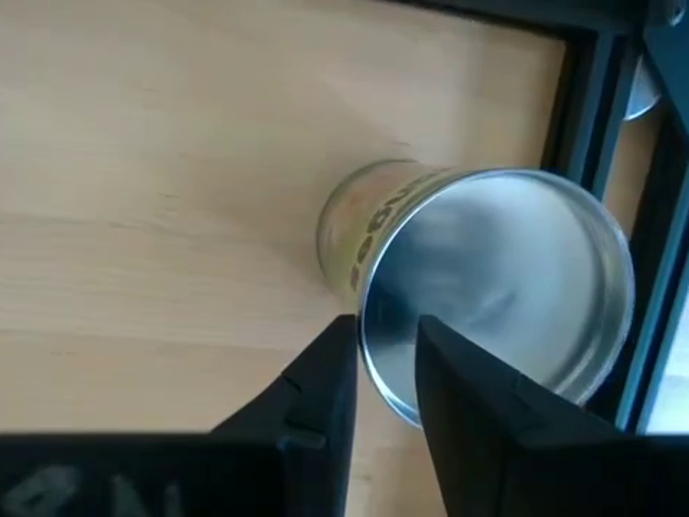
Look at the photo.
Relative to the jaws, the side-to-side position of the can at pixel (487,249) is 28 mm right.
Aligning the fingers with the can at pixel (487,249), as seen in the wrist camera, takes a vertical move of 13 mm up.
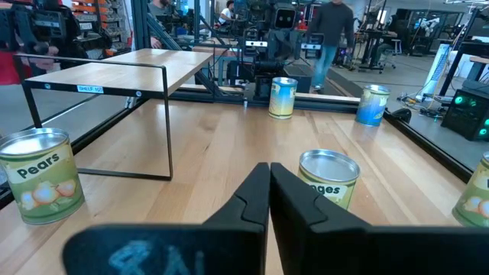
Relative to the jaws, the side-to-side position of the green can at pixel (471,209) is 303 mm right.
Aligning the fingers with the green can at pixel (471,209), as seen in the wrist camera, takes a vertical move of 158 mm down.
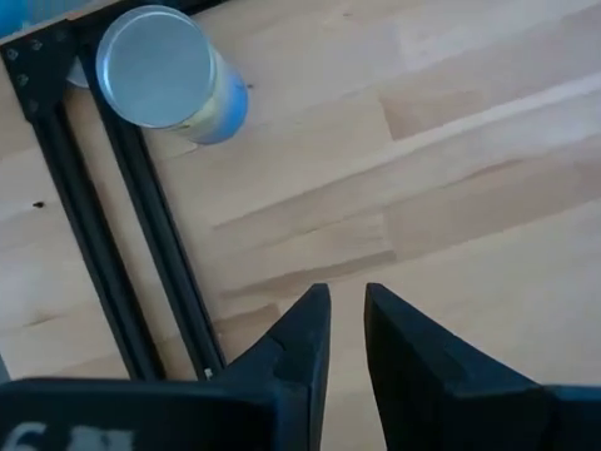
Relative to the jaws, the side-to-side position of the black frame rail at pixel (40,55) is 213 mm left.
Aligning the fingers with the black frame rail at pixel (40,55), as seen in the wrist camera, takes a vertical move of 76 mm up.
